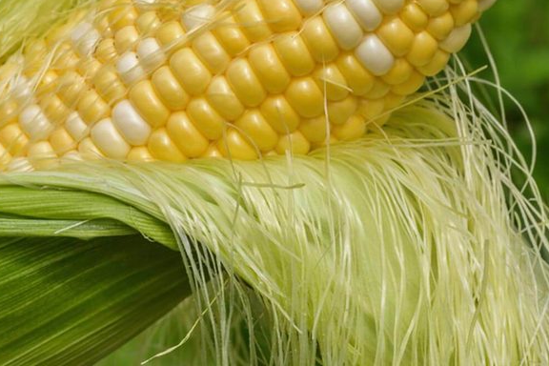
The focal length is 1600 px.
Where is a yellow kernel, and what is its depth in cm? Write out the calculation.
Location: (268, 68)
Edges: (254, 46), (282, 91)
Size in the image = √((282 - 254)² + (91 - 46)²) = 53 px
Actual size ≈ 1.1 cm
Depth = focal length × actual size / size in the image = 1600 × 1.1 / 53 = 33.2 cm
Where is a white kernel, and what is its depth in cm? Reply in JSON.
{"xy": [130, 123], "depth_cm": 32.8}
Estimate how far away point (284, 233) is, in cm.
31.7
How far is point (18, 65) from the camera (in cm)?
35.0
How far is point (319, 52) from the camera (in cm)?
32.2
